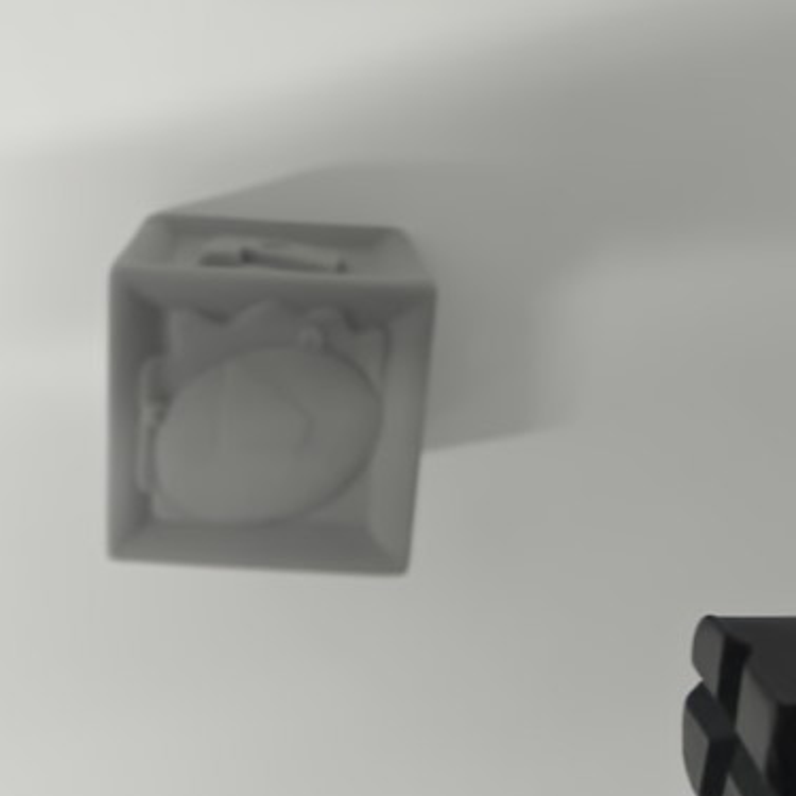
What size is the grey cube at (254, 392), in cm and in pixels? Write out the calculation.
True size: about 5.2 cm
Edge pixels: (110, 383), (423, 404)
Size in the image = sqrt((423 - 110)^2 + (404 - 383)^2) = 314 px
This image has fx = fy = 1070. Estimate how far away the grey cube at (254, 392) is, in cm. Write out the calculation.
Distance = focal length * true size / size in the image = 1070 * 5.2 / 314 = 17.7 cm
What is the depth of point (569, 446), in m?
0.238
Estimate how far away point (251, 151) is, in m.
0.219
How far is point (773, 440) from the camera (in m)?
0.238
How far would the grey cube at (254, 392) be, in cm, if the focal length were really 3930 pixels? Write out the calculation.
Distance = focal length * true size / size in the image = 3930 * 5.2 / 314 = 65.1 cm
